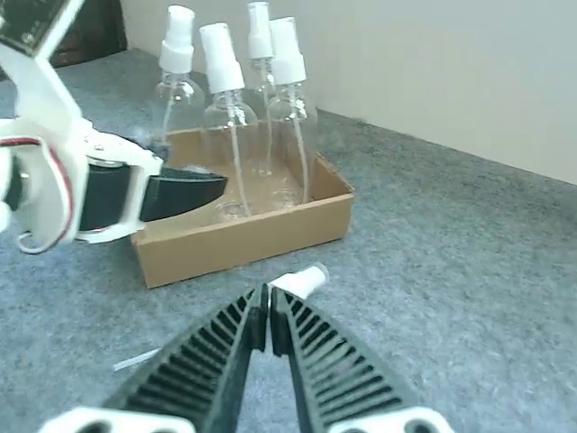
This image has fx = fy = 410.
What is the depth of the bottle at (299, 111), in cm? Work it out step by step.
True size ≈ 3.5 cm
Opposite edges: (269, 113), (316, 111)
Size in pixels = √((316 - 269)² + (113 - 111)²) = 47 px
Depth = focal length × true size / size in pixels = 410 × 3.5 / 47 = 30.5 cm
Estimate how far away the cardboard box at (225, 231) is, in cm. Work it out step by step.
True size ≈ 15.4 cm
Opposite edges: (139, 260), (352, 189)
Size in pixels = √((352 - 139)² + (260 - 189)²) = 225 px
Depth = focal length × true size / size in pixels = 410 × 15.4 / 225 = 28.1 cm
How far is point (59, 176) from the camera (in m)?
0.166
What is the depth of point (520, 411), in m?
0.213
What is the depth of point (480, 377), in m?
0.228
